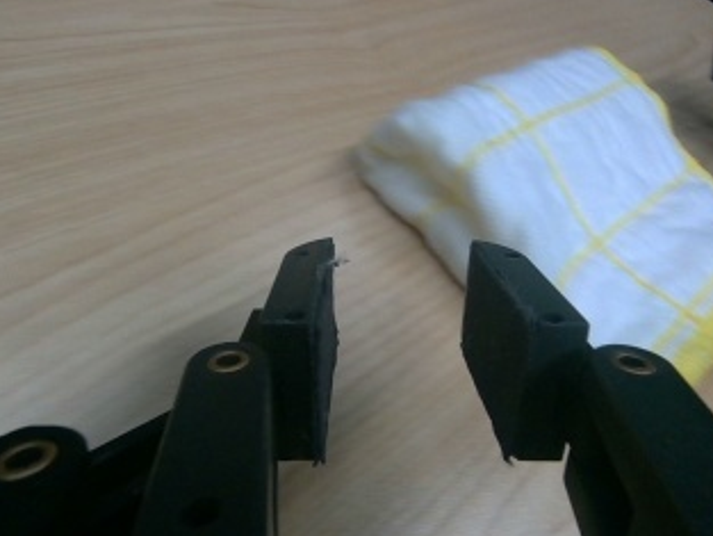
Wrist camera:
camera range to the cloth seen at (602, 208): 170mm
the point at (333, 144) observed depth: 186mm
the point at (627, 210) ↔ the point at (60, 156) distance: 190mm
